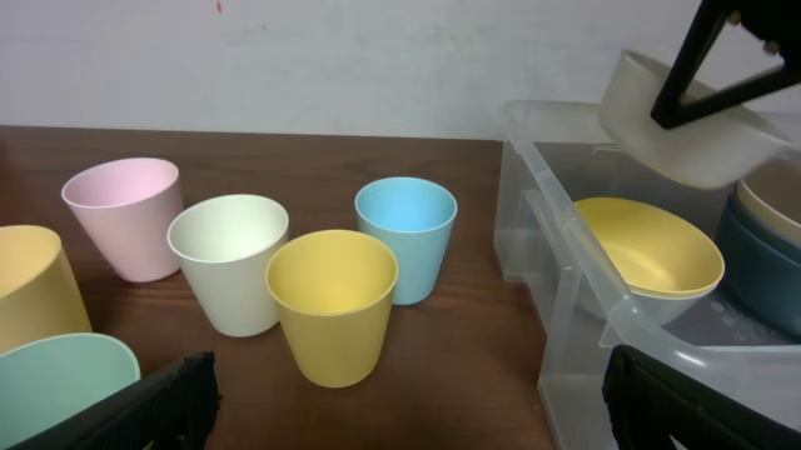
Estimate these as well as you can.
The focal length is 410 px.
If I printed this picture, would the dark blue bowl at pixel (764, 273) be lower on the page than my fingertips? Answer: No.
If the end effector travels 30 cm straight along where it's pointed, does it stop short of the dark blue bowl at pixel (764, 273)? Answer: no
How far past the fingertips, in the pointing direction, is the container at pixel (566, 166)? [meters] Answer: That'd be 0.286 m.
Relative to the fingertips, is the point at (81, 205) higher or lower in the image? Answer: In the image, the point at (81, 205) appears higher than the fingertips.
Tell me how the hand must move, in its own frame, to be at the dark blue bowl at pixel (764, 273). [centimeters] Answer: It's 27.1 cm to the right, 9.3 cm down and 18.6 cm forward in the gripper's frame.
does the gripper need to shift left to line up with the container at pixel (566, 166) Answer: no
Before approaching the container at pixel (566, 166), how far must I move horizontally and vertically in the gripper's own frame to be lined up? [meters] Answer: The sideways and vertical offset from the gripper's axis to the container at pixel (566, 166) is 0.149 m to the right and 0.042 m down.
